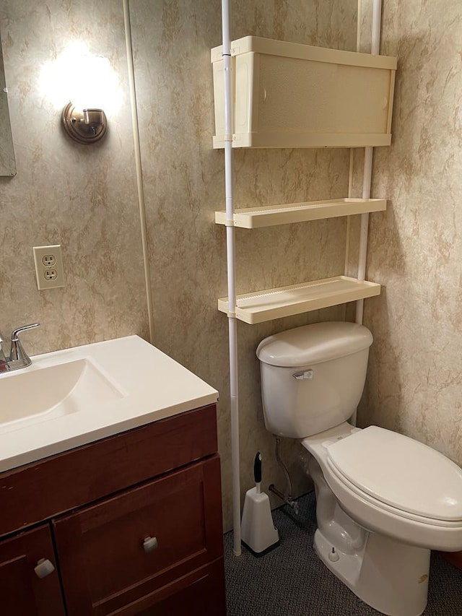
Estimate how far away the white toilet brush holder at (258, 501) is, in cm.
175.5
